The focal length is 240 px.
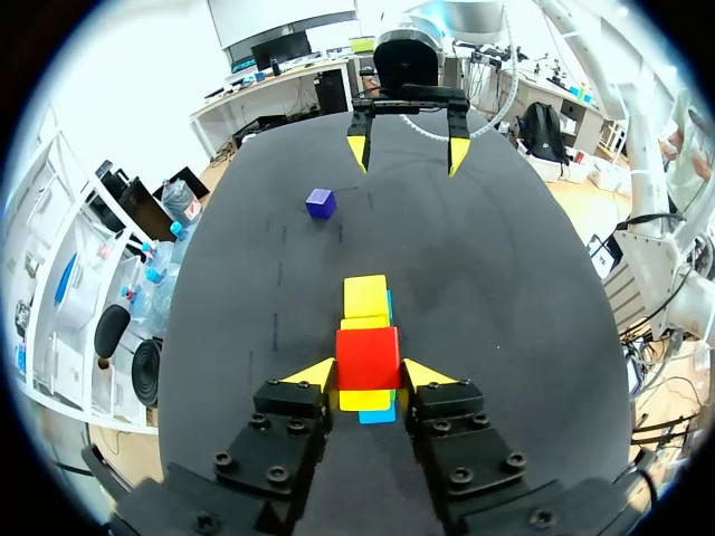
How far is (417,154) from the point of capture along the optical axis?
395 mm

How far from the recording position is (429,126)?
0.45 metres

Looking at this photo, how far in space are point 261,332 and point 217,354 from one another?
2.94 inches

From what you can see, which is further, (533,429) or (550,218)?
(550,218)

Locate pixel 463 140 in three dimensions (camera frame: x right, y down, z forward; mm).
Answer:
(94, -133, 194)

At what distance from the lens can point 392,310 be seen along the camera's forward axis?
0.25 metres

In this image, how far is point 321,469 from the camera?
17.0 centimetres

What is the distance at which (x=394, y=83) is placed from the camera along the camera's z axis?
203 millimetres

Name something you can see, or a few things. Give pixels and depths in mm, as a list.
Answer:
- yellow cubes (365,295): 165 mm
- red cube (369,357): 107 mm

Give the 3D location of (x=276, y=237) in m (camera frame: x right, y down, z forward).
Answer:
(-0.135, -0.053, 0.327)

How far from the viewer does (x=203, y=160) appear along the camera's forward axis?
6.738 feet

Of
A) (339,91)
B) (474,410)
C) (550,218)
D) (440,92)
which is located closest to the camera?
(474,410)

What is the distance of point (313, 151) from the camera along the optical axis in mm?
443

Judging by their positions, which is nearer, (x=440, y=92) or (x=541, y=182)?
(x=440, y=92)

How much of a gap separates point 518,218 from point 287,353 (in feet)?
1.20

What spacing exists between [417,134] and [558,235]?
345 millimetres

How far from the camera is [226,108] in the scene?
2.11 metres

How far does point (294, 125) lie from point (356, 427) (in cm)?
69.6
